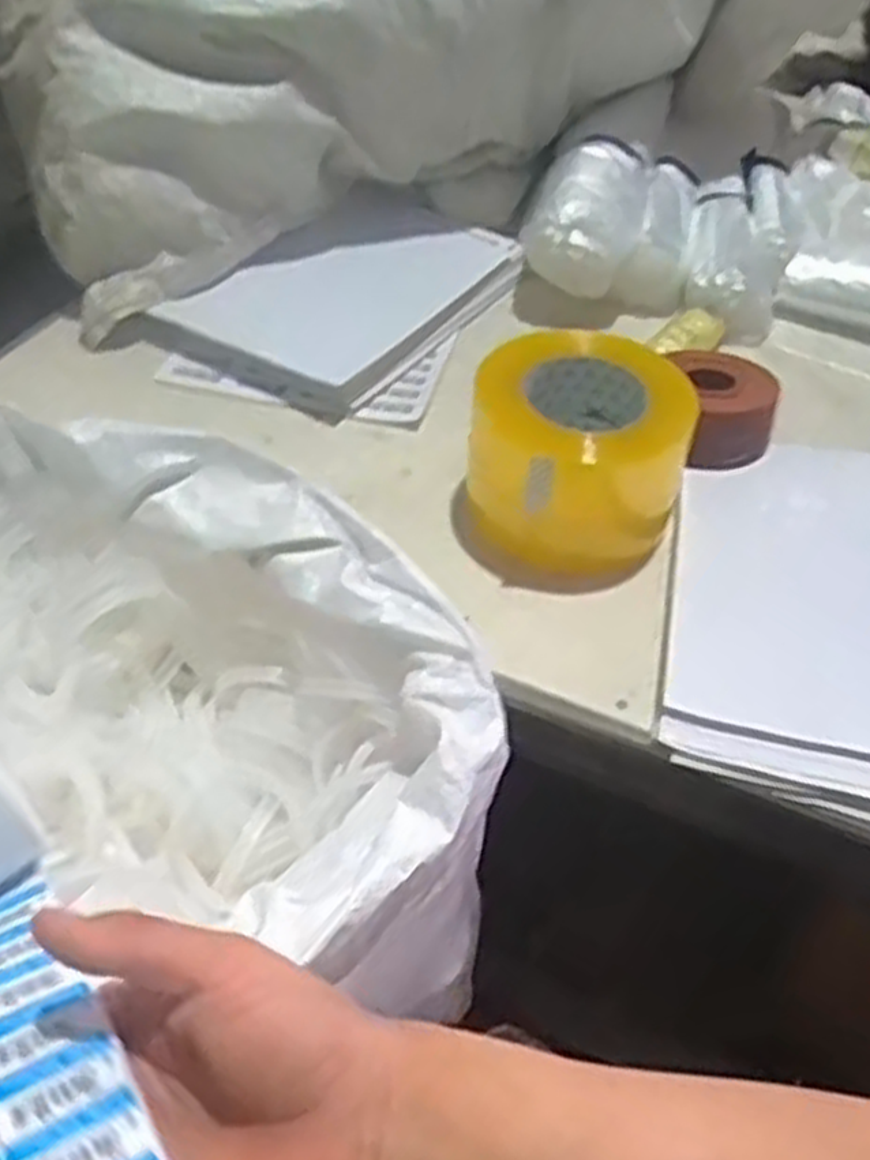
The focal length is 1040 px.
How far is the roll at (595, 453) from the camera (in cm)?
66.9
